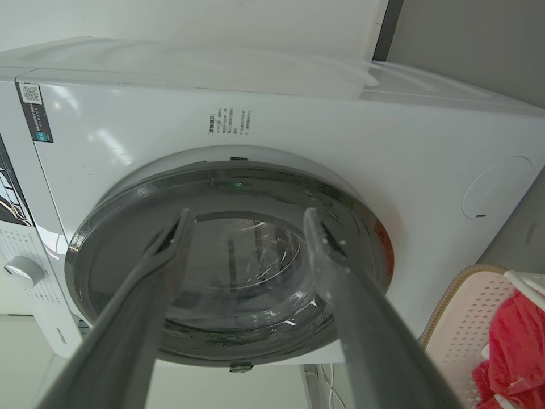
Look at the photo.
Estimate the distance from the camera to the basket.
0.482 m.
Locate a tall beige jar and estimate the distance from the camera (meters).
I can't find the tall beige jar in this picture.
Could you estimate how far the surface at (392, 263) is from the camera?
0.445 m.
